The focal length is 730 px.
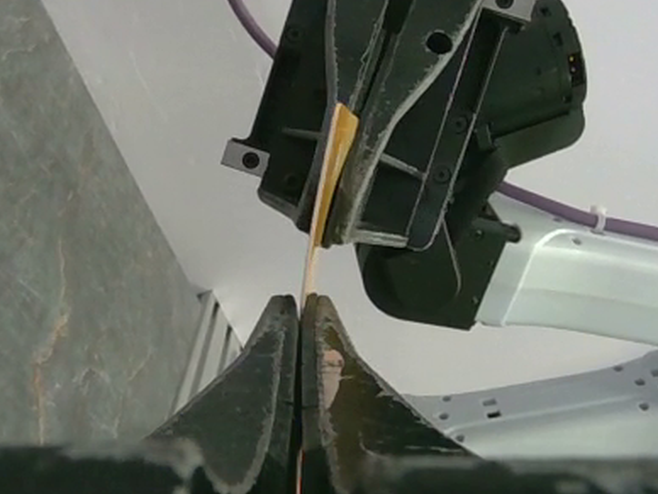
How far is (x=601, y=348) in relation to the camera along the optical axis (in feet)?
2.546

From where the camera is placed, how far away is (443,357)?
78.3 centimetres

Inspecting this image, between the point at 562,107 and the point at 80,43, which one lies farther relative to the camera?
the point at 80,43

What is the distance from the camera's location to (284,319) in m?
0.127

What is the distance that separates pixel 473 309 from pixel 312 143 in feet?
0.534

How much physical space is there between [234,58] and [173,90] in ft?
0.212

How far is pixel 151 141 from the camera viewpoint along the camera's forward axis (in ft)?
2.241

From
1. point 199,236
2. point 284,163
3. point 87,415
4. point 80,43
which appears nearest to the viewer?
point 284,163

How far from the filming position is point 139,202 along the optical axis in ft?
2.131

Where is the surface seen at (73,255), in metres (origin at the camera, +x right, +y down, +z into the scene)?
(-0.172, 0.006, 0.489)

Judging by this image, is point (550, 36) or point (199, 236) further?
point (199, 236)

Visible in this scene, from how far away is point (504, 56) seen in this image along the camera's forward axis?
1.026ft

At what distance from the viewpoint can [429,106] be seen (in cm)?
24.2

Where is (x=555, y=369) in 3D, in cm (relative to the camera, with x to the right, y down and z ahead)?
(23.9, 12.9, 78.9)

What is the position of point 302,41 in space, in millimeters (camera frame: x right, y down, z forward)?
(-9, -69, 246)

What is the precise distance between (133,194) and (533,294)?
387 mm

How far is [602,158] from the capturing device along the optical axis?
710 mm

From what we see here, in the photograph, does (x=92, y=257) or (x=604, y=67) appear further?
(x=604, y=67)

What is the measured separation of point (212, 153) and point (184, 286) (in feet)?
0.419

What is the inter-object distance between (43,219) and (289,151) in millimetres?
279

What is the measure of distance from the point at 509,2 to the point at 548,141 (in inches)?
3.97

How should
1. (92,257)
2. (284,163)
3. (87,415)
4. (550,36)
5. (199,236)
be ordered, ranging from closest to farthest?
(284,163) < (550,36) < (87,415) < (92,257) < (199,236)

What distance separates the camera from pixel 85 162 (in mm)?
564
